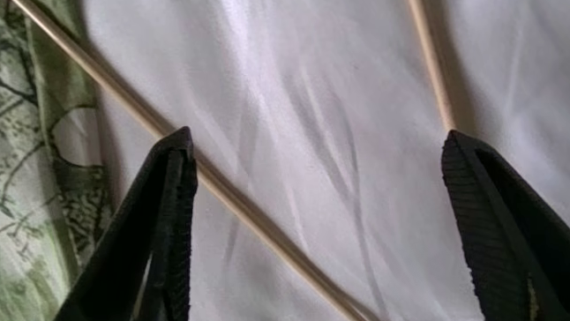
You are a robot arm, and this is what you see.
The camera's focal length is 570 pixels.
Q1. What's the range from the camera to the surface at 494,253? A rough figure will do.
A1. about 9 cm

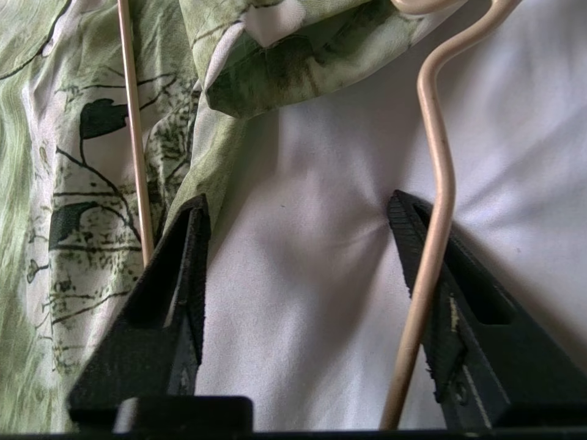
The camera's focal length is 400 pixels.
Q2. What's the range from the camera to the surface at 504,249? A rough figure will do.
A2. about 9 cm

